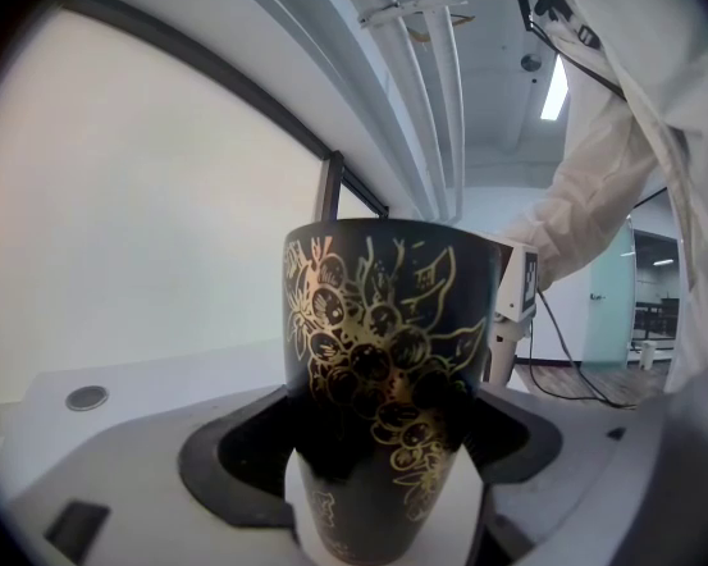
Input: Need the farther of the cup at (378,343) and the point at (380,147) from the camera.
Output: The point at (380,147).
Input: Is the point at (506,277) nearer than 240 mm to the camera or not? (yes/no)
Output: Yes.
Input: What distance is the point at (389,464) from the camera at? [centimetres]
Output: 6.8 cm.
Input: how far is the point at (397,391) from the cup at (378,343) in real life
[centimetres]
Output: 2.1 cm.
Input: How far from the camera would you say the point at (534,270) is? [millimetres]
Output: 128 mm.
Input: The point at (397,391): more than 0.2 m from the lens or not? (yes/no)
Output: No.
